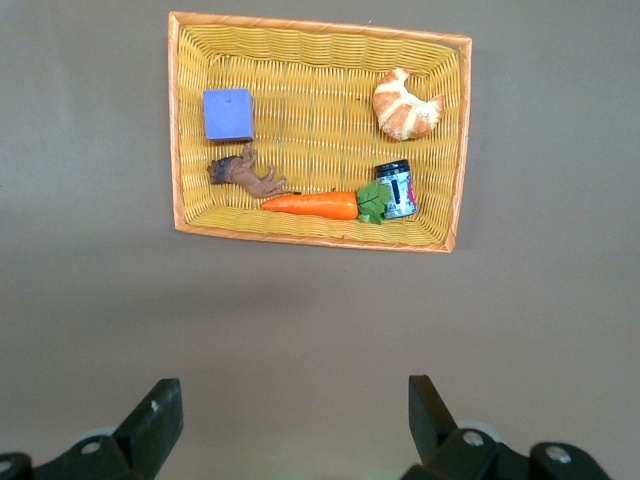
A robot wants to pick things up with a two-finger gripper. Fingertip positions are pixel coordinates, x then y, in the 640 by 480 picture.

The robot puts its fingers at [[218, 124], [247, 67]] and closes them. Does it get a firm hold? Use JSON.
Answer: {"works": false, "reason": "finger_hits_object"}

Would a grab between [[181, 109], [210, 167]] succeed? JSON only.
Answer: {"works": false, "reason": "misses"}

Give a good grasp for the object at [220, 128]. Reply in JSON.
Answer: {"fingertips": [[200, 118], [264, 117]]}

